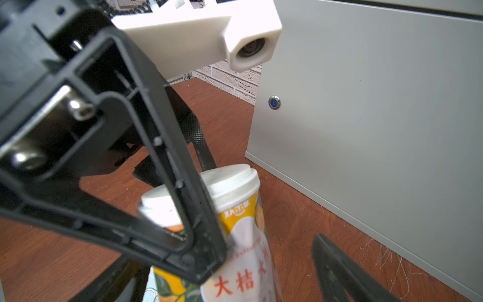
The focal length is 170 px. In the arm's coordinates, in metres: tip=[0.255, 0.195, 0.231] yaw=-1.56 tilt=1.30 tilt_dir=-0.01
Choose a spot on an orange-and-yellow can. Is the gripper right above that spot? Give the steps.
Orange-and-yellow can: pixel (243, 235)
Where the gripper would land: (229, 244)
Gap right in the image ≈ 0.003 m
Gap up in the image ≈ -0.008 m, after correcting for the viewing angle (in raw pixels, the point is above the landing spot)
Image right, in the arm's axes = (cos(yaw), sin(yaw)) = (cos(-1.56), sin(-1.56)) = (0.011, -1.000)
Image up, in the arm's axes = (-sin(yaw), cos(yaw)) = (1.000, 0.011)
Move = gap right × image right + gap up × image up = 0.003 × (0.011, -1.000) + (-0.008) × (1.000, 0.011) = (-0.008, -0.003) m
Target = tip + move = (0.255, 0.195) + (-0.008, -0.003) = (0.247, 0.192) m
Distance to move = √((-0.008)² + (-0.003)²) = 0.009 m
Lined up (within 0.02 m)? 0.009 < 0.02, so yes
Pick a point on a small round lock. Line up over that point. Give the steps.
Small round lock: pixel (274, 101)
Where the gripper would land: (229, 244)
Gap right in the image ≈ 0.093 m
Gap up in the image ≈ 0.267 m
Image right, in the arm's axes = (cos(yaw), sin(yaw)) = (cos(-1.56), sin(-1.56)) = (0.011, -1.000)
Image up, in the arm's axes = (-sin(yaw), cos(yaw)) = (1.000, 0.011)
Move = gap right × image right + gap up × image up = 0.093 × (0.011, -1.000) + 0.267 × (1.000, 0.011) = (0.268, -0.090) m
Target = tip + move = (0.255, 0.195) + (0.268, -0.090) = (0.523, 0.105) m
Distance to move = √(0.268² + (-0.090)²) = 0.283 m
Already lined up (within 0.02 m)? 0.283 ≥ 0.02, so no
